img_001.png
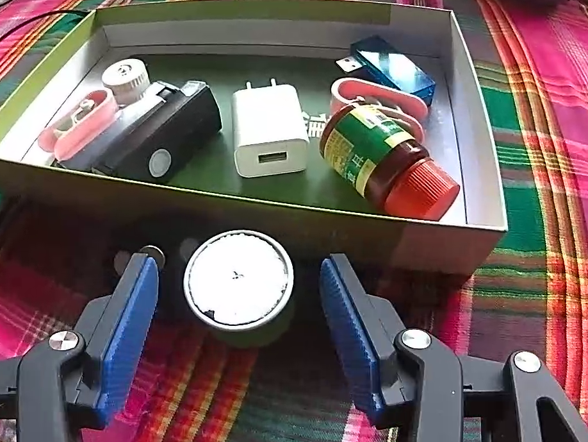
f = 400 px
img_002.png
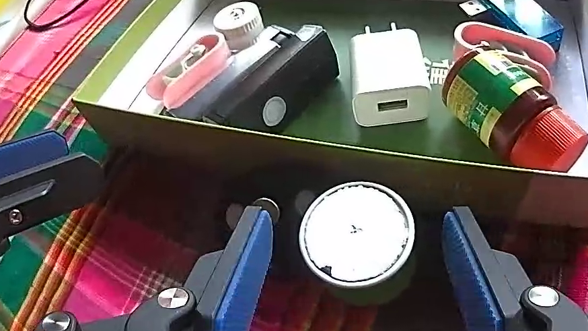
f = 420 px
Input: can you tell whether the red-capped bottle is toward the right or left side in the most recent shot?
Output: right
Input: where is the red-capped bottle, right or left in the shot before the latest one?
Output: right
